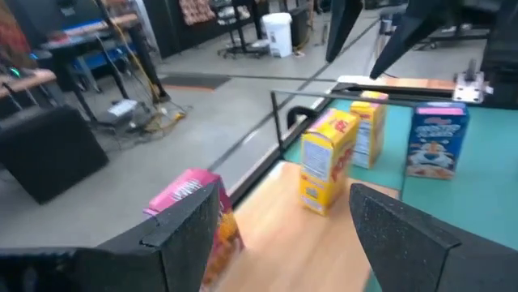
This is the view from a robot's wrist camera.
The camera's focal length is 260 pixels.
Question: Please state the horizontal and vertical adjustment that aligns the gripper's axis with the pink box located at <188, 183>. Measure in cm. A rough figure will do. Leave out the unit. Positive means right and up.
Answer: -8, -7

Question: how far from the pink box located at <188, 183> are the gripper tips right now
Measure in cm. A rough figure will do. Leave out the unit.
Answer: 17

